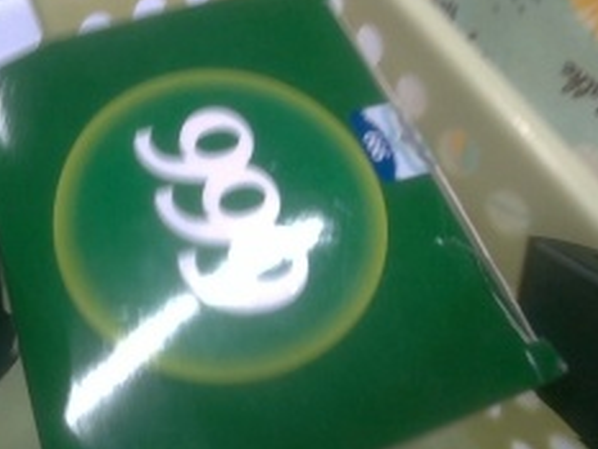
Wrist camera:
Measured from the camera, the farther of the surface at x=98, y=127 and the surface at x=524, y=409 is the surface at x=524, y=409.
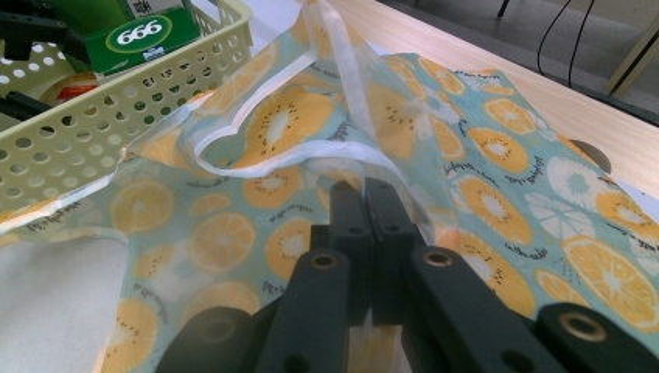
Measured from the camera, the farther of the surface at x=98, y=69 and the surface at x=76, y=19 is the surface at x=76, y=19.
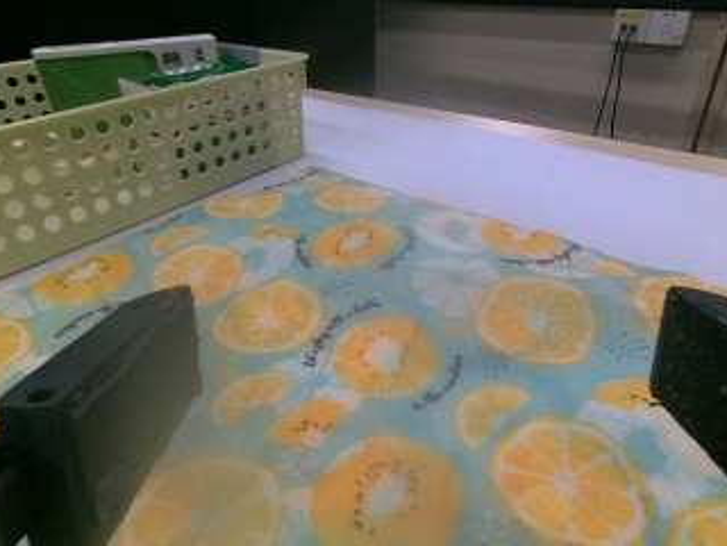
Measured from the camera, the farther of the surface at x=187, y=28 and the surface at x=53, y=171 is the surface at x=187, y=28.
